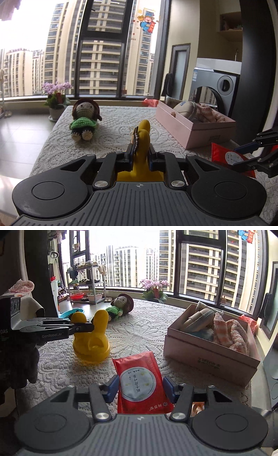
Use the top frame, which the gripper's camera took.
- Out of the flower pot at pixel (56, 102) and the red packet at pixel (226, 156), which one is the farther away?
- It would be the flower pot.
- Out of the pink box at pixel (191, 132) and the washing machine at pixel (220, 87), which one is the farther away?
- It would be the washing machine.
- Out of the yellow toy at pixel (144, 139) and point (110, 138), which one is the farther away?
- It would be point (110, 138).
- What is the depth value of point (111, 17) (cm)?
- I'd say 154.9 centimeters.
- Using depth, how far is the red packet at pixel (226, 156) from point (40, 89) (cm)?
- The distance is about 227.3 centimeters.
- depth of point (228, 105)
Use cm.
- Estimated at 96.0 centimeters.
